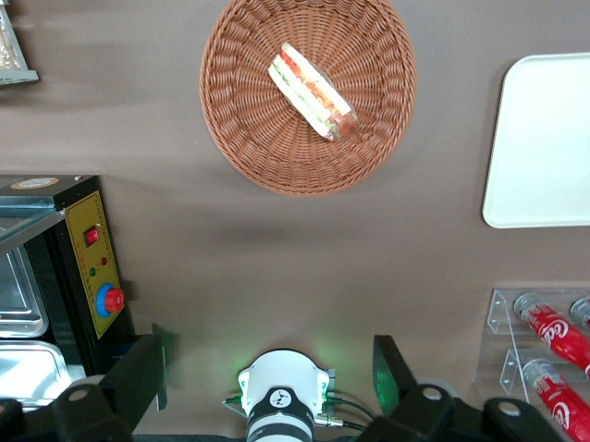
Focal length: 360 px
The image puts the flat cream tray seen at (544, 138) at a depth of 0.55m.
Comparing how far the surface at (179, 356) and the round reddish-brown wicker basket seen at (239, 138) are from the camera, the farther is the surface at (179, 356).
The distance from the camera to the sandwich seen at (311, 92) is 0.45m.
Between the surface at (511, 212) and the surface at (329, 383), the more distant from the lens is the surface at (329, 383).
